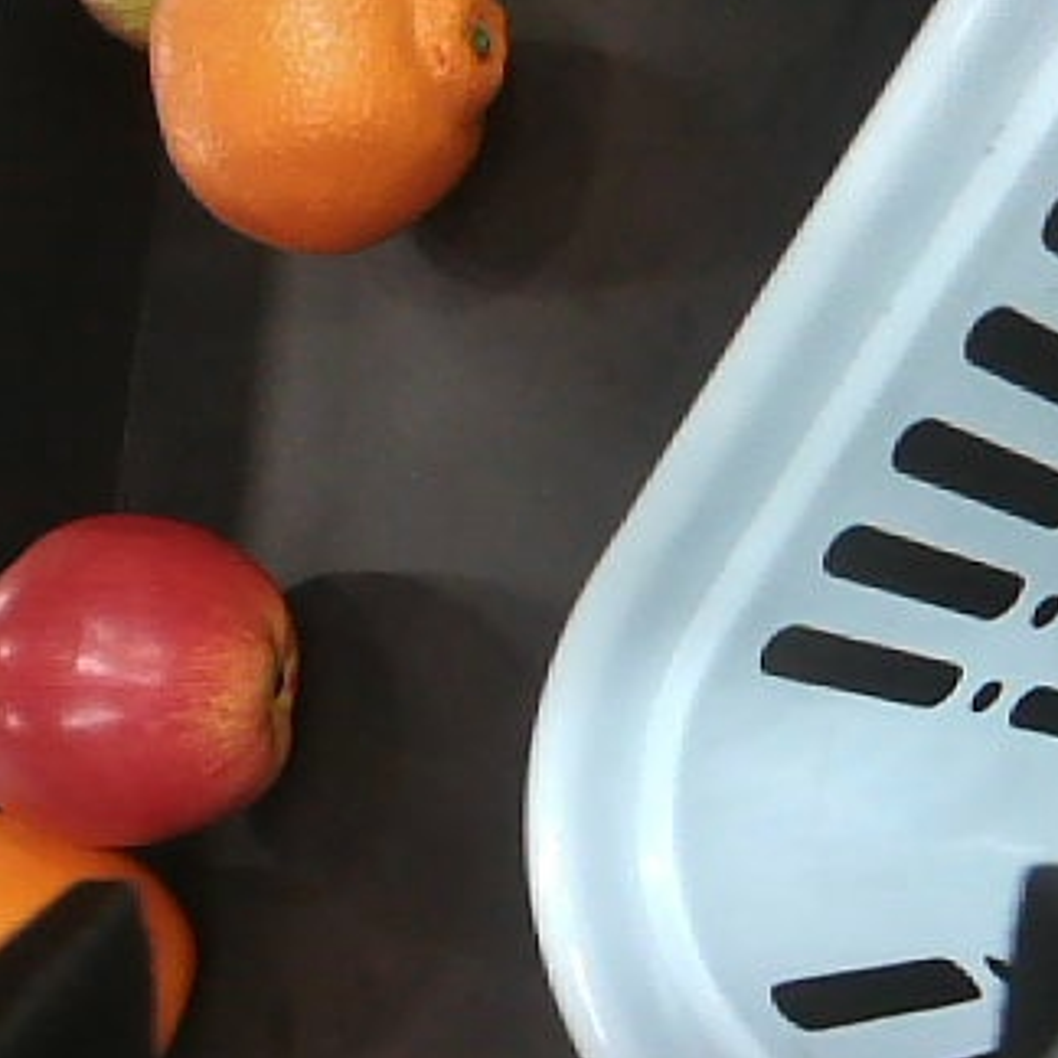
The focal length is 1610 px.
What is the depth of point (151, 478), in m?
0.556
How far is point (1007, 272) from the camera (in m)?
0.196
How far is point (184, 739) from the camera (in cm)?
42.6
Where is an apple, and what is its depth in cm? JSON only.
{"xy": [122, 677], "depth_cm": 41.9}
